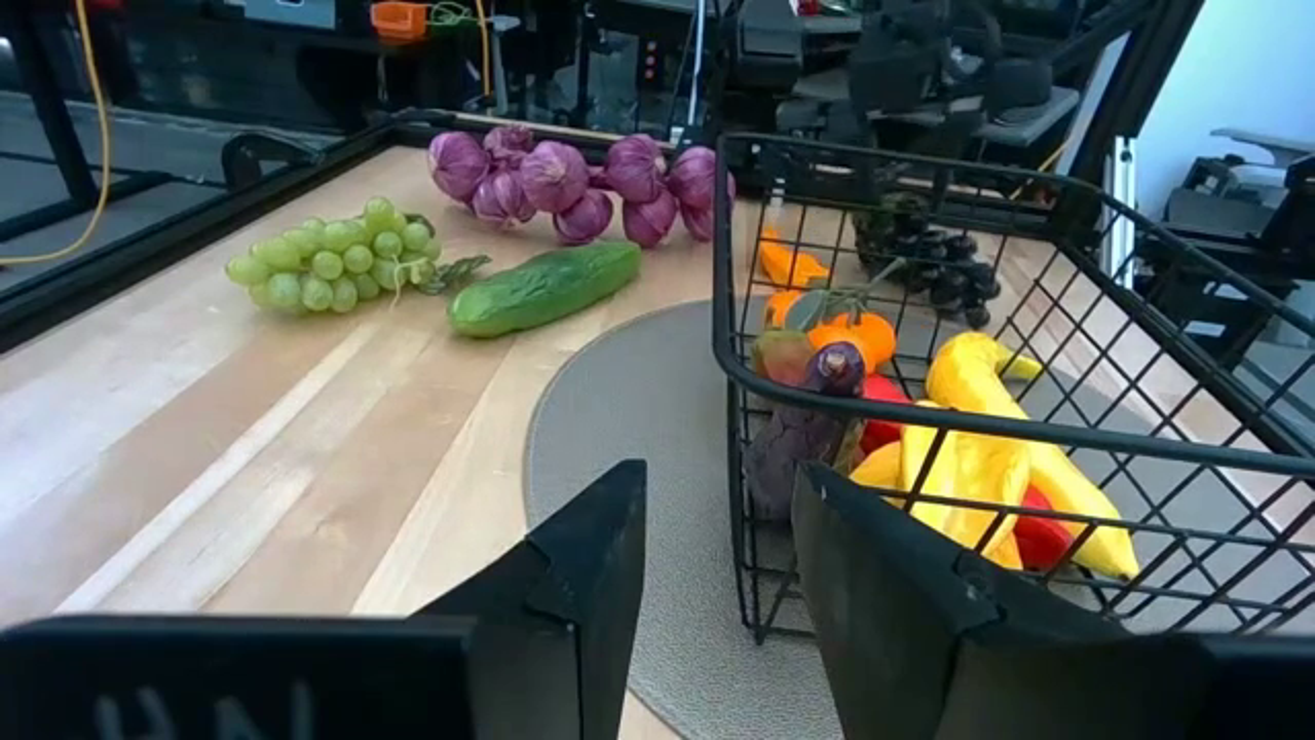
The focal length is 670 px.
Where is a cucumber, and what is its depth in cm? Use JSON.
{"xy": [564, 278], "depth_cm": 43.6}
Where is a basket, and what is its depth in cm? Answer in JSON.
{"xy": [1176, 479], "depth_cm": 35.4}
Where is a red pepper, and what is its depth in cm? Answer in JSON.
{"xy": [1042, 537], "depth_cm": 27.1}
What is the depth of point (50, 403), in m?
0.33
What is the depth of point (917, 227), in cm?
47.1
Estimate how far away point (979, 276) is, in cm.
46.6
